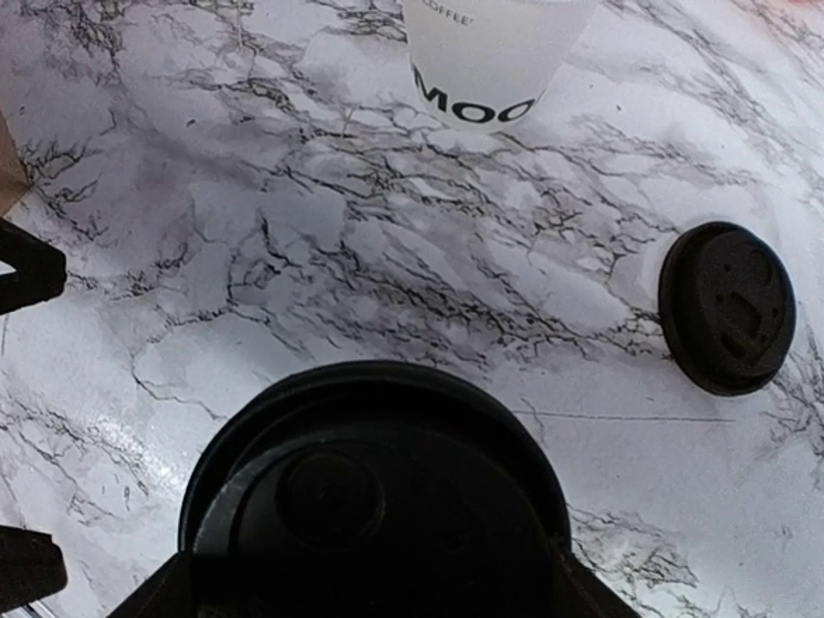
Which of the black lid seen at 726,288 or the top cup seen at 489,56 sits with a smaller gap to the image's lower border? The black lid
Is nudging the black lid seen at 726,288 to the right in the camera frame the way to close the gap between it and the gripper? No
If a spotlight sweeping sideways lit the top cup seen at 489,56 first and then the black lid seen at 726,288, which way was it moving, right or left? Right
